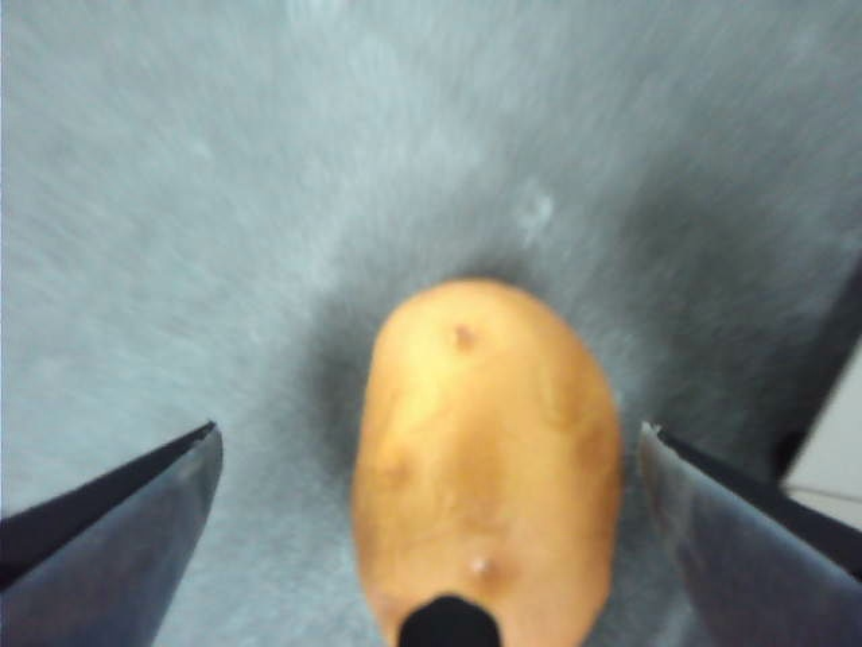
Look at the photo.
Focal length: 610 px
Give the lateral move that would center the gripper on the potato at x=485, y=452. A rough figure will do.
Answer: 0.01 m to the right.
